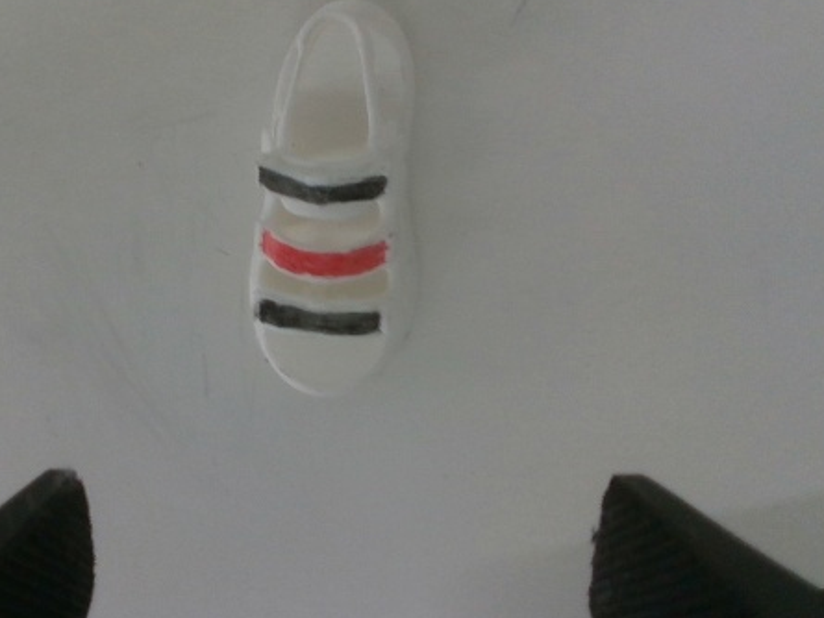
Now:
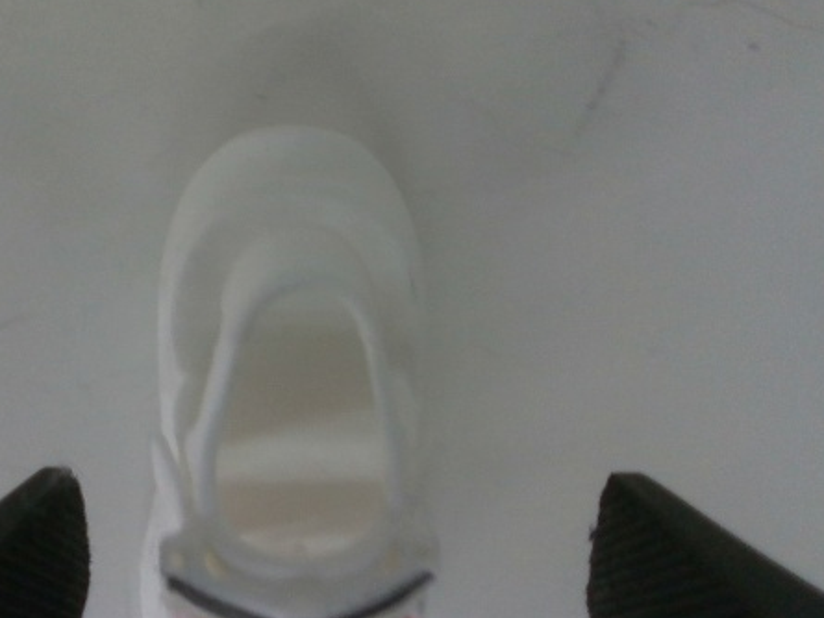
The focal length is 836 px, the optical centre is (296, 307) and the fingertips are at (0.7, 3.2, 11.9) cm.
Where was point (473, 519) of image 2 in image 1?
[451, 257]
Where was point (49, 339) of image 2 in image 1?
[222, 126]
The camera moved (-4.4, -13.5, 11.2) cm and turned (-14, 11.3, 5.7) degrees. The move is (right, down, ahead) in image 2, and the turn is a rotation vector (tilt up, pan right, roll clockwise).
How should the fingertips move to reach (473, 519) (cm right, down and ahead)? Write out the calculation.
Match in image 1: (451, 257)
Lens distortion: small
With the camera's turn undone = (451, 257) rotated by (14, -11.3, -5.7) degrees = (271, 39)
Disparity in y = 39 - 519 = -480 px
Pixels from centre = 39 - 307 = -268 px
Depth = (focal length · move down - pixels from centre · move ahead) / disparity = (836 · (-13.5) - (-268) · 11.2) / (-480) = (-11286 - (-3001.6)) / (-480) = -8284.4 / (-480) = 17.3 cm
Right of the camera = (x - centre x) · depth / focal length = (473 - 296) · 17.3 / 836 = 3.7 cm
Down from the camera = (y - centre y) · depth / focal length = (519 - 307) · 17.3 / 836 = 4.4 cm
Offset = (right, down, depth) - fingertips = (3.7, 4.4, 17.3) - (0.7, 3.2, 11.9) = (3.0, 1.2, 5.4) cm
Between the fingers? no
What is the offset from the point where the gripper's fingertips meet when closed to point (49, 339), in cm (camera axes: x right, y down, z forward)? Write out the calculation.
Match in image 1: (222, 126)
Lens distortion: small
With the camera's turn undone = (222, 126) rotated by (14, -11.3, -5.7) degrees = (4, -100)
Disparity in y = -100 - 339 = -439 px
Pixels from centre = -100 - 307 = -407 px
Depth = (focal length · move down - pixels from centre · move ahead) / disparity = (836 · (-13.5) - (-407) · 11.2) / (-439) = (-11286 - (-4558.4)) / (-439) = -6727.6 / (-439) = 15.3 cm
Right of the camera = (x - centre x) · depth / focal length = (49 - 296) · 15.3 / 836 = -4.5 cm
Down from the camera = (y - centre y) · depth / focal length = (339 - 307) · 15.3 / 836 = 0.6 cm
Offset = (right, down, depth) - fingertips = (-4.5, 0.6, 15.3) - (0.7, 3.2, 11.9) = (-5.2, -2.6, 3.4) cm
Between the fingers? no
